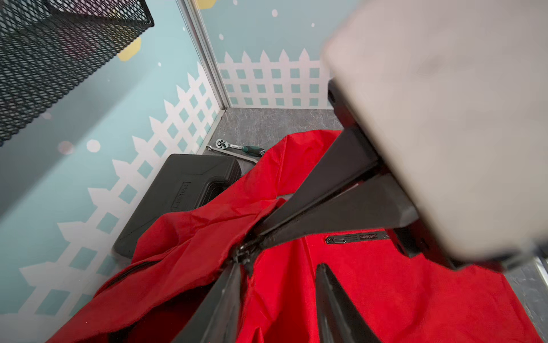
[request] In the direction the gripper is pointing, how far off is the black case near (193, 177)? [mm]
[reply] 322 mm more.
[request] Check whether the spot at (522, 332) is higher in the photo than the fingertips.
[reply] No.
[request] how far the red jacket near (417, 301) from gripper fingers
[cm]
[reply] approx 33.0 cm
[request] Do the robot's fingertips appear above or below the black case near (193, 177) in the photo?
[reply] In the photo, the robot's fingertips are below the black case near (193, 177).
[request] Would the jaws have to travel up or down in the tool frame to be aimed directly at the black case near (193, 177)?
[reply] Move the gripper down.
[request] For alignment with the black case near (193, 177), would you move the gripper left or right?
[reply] From what I can see, left.
